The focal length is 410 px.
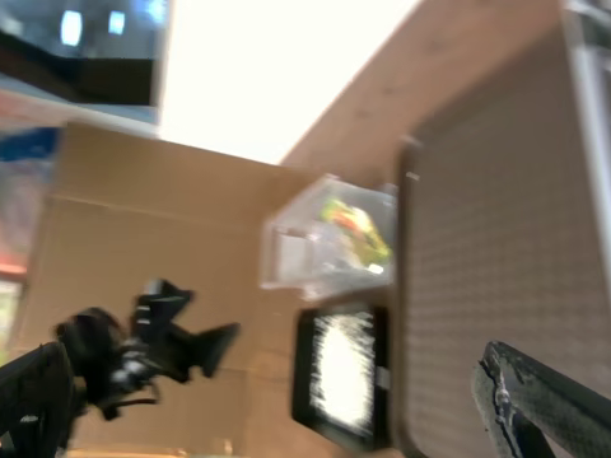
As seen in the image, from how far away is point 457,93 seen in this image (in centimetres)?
51.2

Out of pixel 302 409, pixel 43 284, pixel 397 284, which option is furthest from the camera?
pixel 43 284

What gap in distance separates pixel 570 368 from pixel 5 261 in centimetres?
111.8

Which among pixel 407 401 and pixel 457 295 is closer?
pixel 457 295

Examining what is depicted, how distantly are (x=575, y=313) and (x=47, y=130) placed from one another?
46.64 inches

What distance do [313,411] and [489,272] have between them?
43.7 centimetres

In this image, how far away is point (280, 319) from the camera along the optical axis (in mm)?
968

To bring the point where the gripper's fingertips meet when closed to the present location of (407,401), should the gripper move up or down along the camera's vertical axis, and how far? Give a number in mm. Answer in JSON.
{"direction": "down", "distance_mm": 168}

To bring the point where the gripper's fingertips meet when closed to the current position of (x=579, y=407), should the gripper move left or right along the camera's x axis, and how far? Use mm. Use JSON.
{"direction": "right", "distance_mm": 53}

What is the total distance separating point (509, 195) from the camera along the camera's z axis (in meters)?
0.410

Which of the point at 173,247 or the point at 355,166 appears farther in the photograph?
the point at 173,247

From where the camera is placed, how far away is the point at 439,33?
22.37 inches

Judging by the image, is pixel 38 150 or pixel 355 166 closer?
pixel 355 166

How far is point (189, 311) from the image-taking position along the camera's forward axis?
1.074 m

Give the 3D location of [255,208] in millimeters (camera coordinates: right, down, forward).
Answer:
(-151, -61, 1209)

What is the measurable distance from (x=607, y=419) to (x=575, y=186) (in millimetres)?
338

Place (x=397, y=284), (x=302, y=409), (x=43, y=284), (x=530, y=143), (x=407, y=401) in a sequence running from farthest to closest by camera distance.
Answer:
(x=43, y=284), (x=302, y=409), (x=397, y=284), (x=407, y=401), (x=530, y=143)

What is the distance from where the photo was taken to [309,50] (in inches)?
30.09

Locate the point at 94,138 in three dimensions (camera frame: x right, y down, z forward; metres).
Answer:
(-0.575, -0.248, 1.074)

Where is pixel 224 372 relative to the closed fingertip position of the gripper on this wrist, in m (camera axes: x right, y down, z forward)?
(-0.208, 0.348, 0.992)

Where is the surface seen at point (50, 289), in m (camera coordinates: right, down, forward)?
(-0.629, 0.150, 0.959)

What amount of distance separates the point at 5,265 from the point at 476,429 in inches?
41.31

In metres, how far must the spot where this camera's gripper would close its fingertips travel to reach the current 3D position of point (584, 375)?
0.316

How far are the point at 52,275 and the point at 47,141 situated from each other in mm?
359

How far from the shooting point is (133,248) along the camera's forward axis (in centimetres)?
105.2

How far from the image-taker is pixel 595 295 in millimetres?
321

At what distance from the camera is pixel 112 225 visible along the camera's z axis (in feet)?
3.424
